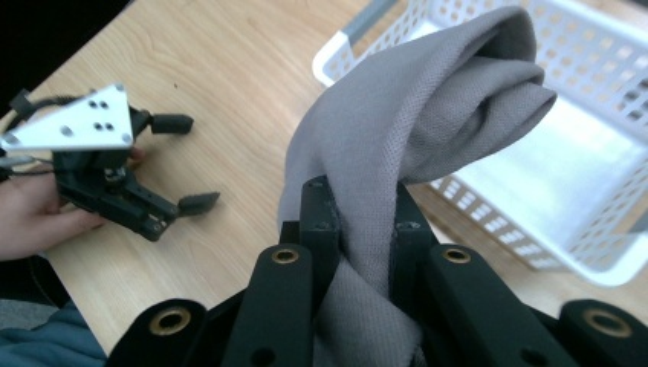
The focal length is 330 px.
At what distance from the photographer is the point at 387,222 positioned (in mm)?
81

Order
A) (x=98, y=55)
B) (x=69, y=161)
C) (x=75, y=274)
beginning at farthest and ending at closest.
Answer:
(x=98, y=55), (x=75, y=274), (x=69, y=161)

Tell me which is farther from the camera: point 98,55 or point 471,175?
point 98,55

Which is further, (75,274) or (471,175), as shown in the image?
(75,274)

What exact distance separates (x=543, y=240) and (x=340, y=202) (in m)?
0.179

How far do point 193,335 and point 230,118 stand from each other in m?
0.342

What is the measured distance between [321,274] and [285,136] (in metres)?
0.283

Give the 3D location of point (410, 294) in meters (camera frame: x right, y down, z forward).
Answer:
(0.021, 0.027, 0.081)

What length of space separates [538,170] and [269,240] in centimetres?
25.5

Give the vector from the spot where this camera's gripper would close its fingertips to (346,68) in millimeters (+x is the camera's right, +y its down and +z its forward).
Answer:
(12, -113, 194)

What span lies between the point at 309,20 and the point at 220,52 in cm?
11.4

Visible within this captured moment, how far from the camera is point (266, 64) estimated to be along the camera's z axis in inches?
15.11

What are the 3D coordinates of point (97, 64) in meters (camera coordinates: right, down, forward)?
(-0.298, -0.156, 0.434)

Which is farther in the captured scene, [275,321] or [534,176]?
[534,176]

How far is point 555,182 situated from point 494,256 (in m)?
0.086

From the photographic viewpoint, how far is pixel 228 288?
1.034 feet

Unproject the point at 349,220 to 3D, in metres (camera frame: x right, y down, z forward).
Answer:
(0.007, 0.010, 0.087)

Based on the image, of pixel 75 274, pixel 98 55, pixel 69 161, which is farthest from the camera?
pixel 98 55

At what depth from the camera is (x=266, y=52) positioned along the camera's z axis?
38.9cm

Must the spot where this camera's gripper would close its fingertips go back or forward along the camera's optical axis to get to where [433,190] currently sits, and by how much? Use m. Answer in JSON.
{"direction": "forward", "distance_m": 0.194}

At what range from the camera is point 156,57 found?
0.419m

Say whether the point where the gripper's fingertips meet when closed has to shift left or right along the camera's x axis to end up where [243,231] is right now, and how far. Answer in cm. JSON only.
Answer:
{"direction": "left", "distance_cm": 8.8}

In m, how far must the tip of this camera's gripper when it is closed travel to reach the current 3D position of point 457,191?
0.191

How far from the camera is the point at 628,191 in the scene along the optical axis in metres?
0.263

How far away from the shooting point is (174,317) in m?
0.059

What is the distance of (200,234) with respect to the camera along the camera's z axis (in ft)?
1.104

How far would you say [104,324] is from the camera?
0.328 m
